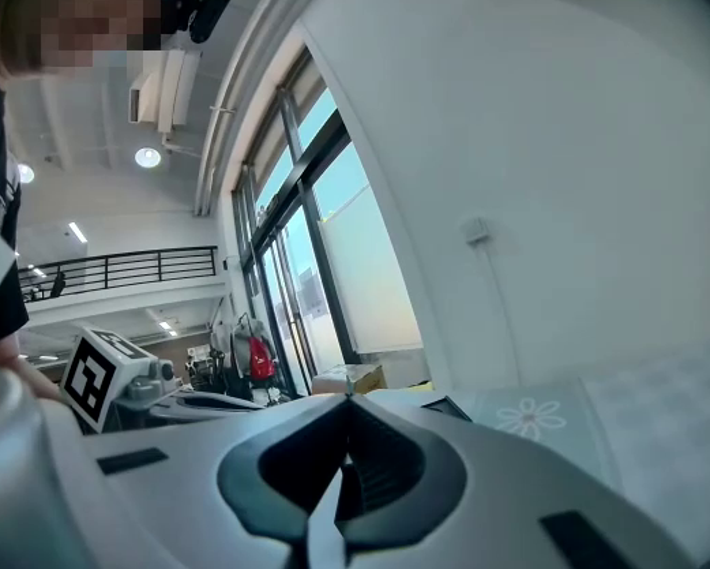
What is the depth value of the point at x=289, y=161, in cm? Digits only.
233.1

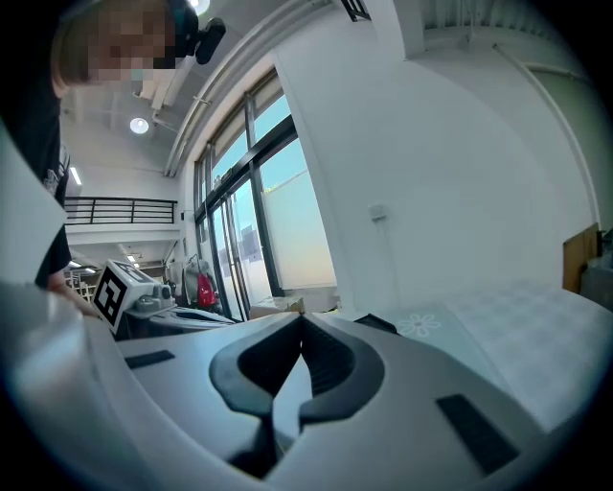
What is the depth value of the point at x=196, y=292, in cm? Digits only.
212.7

